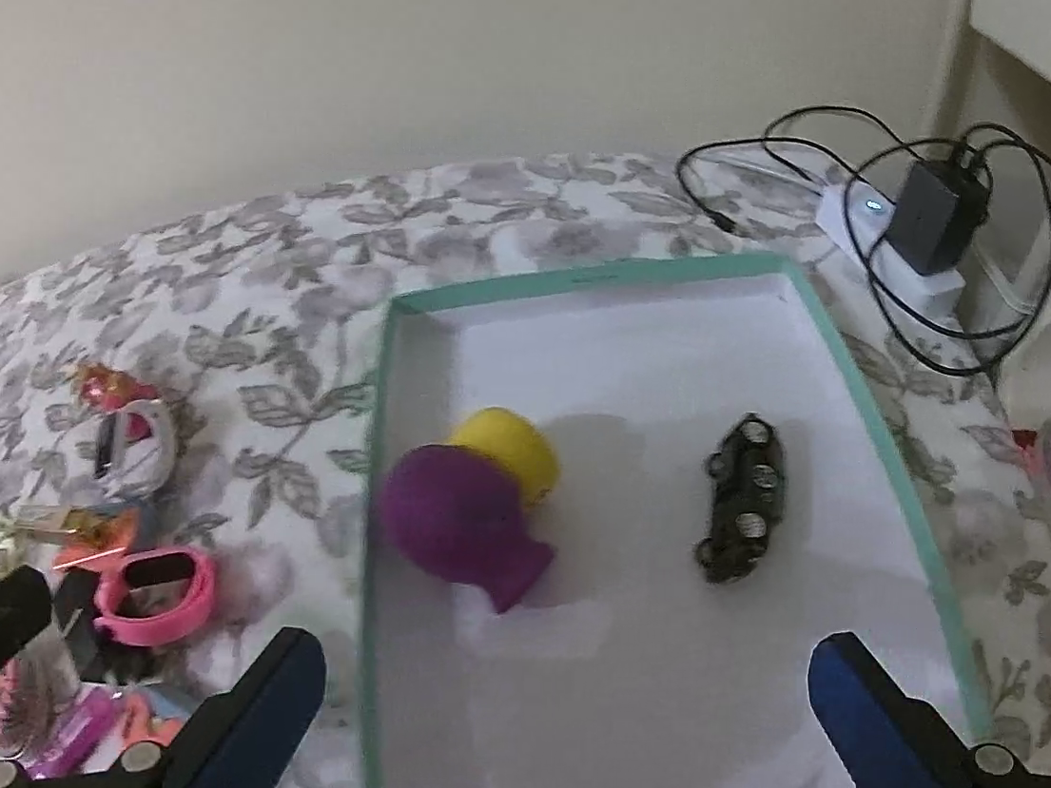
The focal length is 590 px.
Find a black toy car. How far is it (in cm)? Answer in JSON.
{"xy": [744, 467], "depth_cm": 22.3}
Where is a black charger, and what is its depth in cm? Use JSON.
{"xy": [944, 201], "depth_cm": 25.1}
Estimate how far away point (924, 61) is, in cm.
35.3
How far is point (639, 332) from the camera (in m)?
0.31
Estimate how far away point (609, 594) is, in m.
0.23
